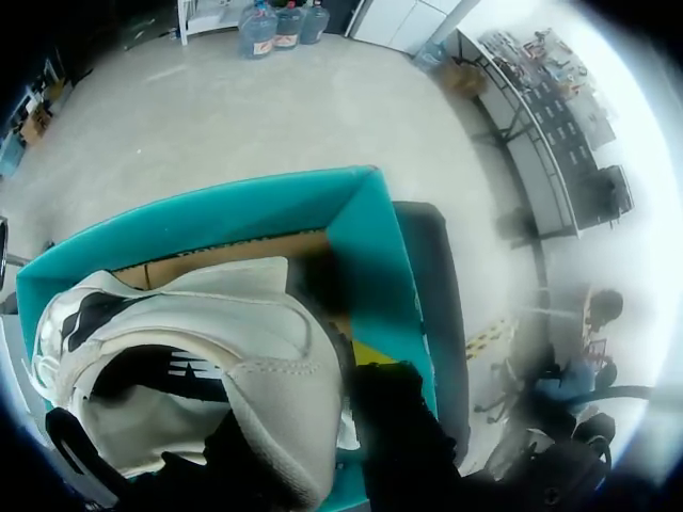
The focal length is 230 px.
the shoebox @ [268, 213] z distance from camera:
188 mm.
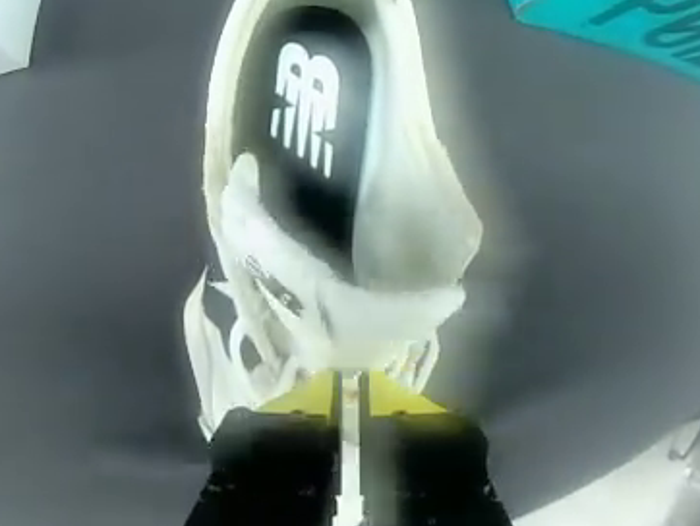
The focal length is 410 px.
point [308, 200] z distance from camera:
179 mm.
